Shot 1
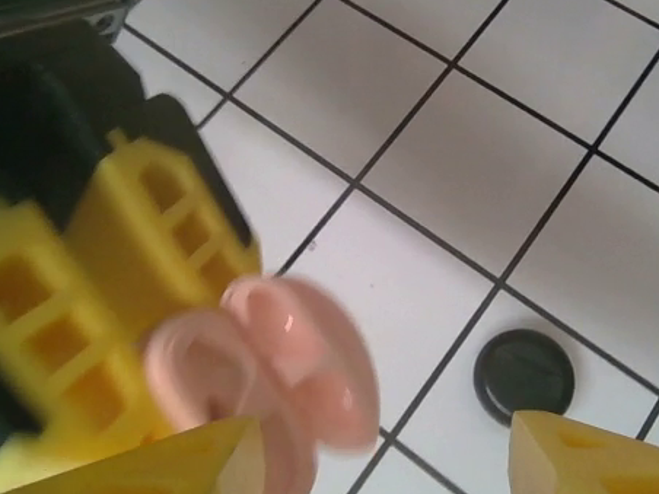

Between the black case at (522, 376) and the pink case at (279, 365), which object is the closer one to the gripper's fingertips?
The pink case
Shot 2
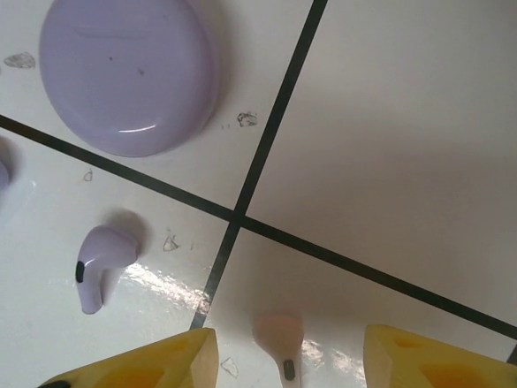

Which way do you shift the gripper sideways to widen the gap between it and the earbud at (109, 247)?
Right
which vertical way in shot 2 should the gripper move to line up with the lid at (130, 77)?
Up
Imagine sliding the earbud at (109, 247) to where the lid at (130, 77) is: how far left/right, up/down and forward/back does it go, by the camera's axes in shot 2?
Right: 1.4 centimetres, up: 4.7 centimetres, back: 1.8 centimetres
